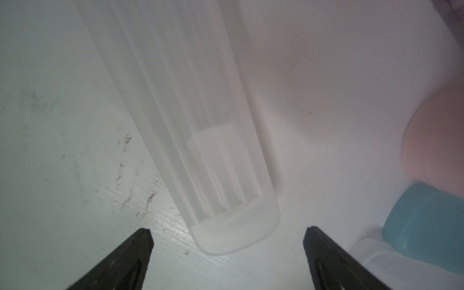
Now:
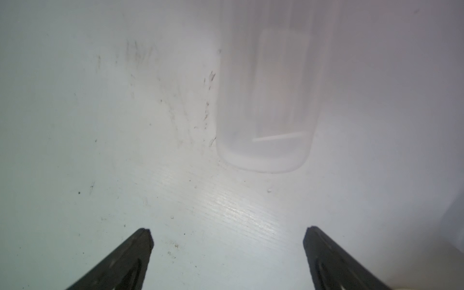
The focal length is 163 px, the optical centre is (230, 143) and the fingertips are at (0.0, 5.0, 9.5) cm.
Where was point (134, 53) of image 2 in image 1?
[30, 103]
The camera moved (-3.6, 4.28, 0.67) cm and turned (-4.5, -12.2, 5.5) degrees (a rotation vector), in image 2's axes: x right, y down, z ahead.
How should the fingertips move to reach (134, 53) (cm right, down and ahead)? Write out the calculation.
In image 1: (30, 103)
Lens distortion: small
Corrected for the turn = (30, 103) rotated by (4.5, 12.2, -5.5) degrees = (95, 113)
Disparity in y = 113 - 53 = 60 px
Pixels from centre = 113 - 143 = -30 px
Depth = (focal length * move down - pixels from centre * move ahead) / disparity = (163 * 4.28 - (-30) * 0.67) / 60 = (697.64 - (-20.1)) / 60 = 717.74 / 60 = 12.0 cm
Right of the camera ~ -7.1 cm
Down from the camera ~ -6.2 cm
From the fingertips = (right, down, depth) - fingertips = (-7.1, -6.2, 12.0) - (0.0, 5.0, 9.5) = (-7.1, -11.2, 2.5) cm
Between the fingers? no
